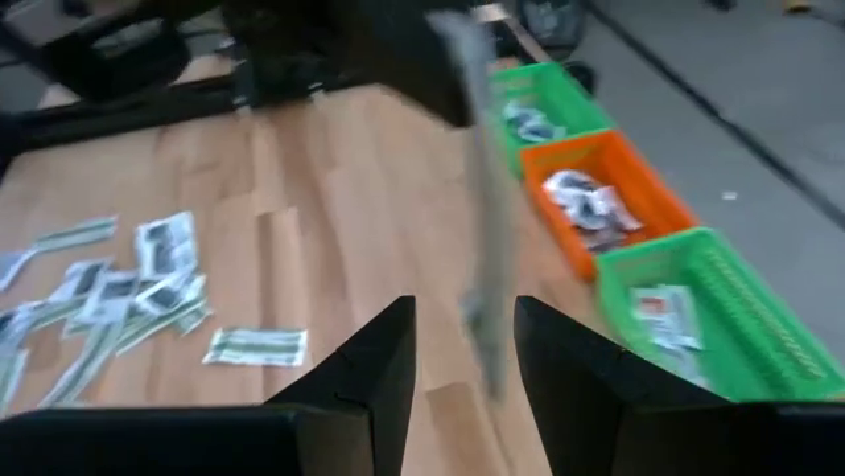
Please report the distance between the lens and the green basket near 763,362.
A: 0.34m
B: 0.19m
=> A
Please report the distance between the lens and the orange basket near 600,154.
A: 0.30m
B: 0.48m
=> B
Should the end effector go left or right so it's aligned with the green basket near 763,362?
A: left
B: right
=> B
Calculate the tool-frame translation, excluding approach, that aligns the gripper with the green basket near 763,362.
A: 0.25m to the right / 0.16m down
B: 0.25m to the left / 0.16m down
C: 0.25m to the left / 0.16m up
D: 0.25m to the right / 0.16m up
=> A
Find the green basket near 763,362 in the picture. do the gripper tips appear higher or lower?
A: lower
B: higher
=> B
